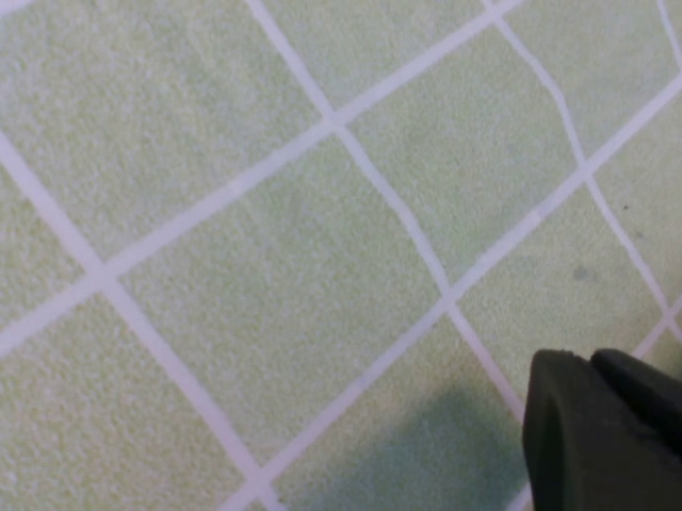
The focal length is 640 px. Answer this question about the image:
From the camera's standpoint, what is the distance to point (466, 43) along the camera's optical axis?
0.124m

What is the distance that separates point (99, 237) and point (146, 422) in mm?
26

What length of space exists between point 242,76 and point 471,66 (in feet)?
0.154

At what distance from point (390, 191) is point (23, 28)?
6.0cm

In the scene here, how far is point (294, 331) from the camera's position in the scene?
0.332ft

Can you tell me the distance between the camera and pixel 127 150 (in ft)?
0.305

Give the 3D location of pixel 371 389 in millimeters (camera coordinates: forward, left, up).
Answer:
(107, -6, -21)

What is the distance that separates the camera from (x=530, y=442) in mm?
113

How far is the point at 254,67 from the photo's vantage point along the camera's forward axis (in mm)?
103

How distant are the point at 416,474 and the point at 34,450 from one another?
0.060m

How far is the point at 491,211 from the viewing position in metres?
0.123

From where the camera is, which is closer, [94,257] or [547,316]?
[94,257]

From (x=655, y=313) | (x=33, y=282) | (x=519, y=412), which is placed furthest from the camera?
(x=655, y=313)

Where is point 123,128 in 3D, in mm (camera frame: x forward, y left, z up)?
(93, 31, 19)

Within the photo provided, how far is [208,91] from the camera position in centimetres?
9.9

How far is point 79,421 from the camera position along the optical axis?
8.6cm

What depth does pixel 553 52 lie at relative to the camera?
0.135m

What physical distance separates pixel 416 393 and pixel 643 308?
0.061 meters

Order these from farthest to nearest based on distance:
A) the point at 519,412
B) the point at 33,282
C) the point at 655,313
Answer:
the point at 655,313 > the point at 519,412 > the point at 33,282

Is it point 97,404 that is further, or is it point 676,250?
point 676,250

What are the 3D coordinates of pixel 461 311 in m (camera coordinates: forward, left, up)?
(0.117, -0.023, -0.009)

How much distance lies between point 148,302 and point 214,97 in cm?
3.3

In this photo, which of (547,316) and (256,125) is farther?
(547,316)
